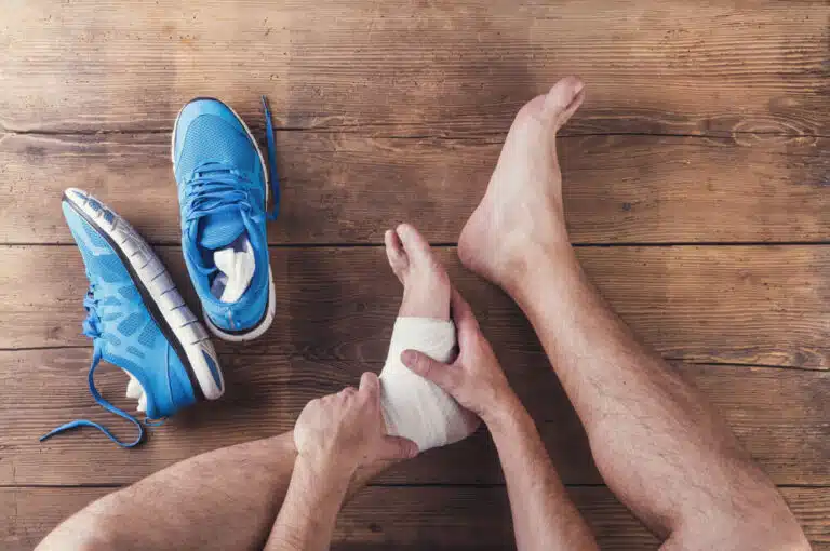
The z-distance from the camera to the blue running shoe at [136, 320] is 81.6 cm.
